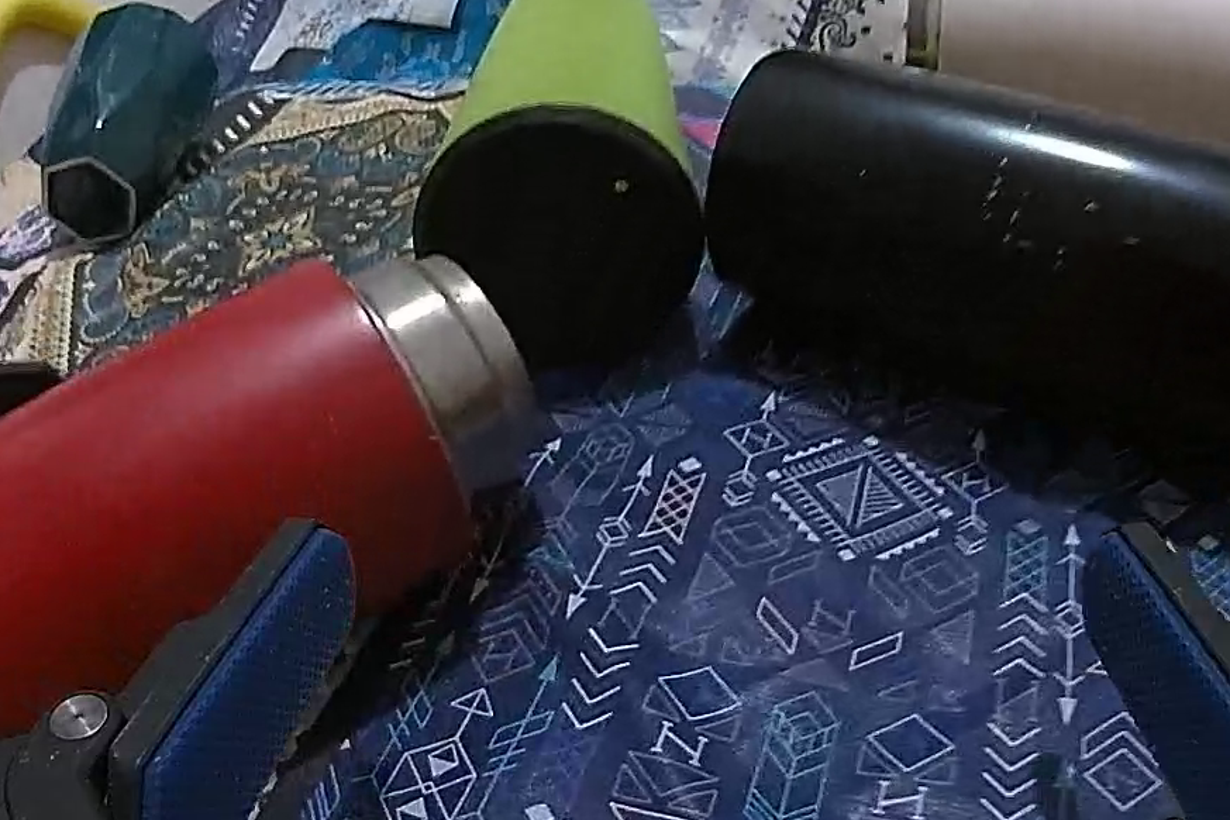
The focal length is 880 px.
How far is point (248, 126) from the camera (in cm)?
35.9
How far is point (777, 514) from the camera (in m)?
0.163
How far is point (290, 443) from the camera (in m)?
0.116
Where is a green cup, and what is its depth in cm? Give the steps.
Pixel: (562, 193)
Edge pixels: (455, 117), (702, 231)
Size in the image = √((702 - 455)² + (231 - 117)²) = 272 px
Physical size ≈ 5.9 cm
Depth = focal length × physical size / size in the image = 880 × 5.9 / 272 = 19.1 cm
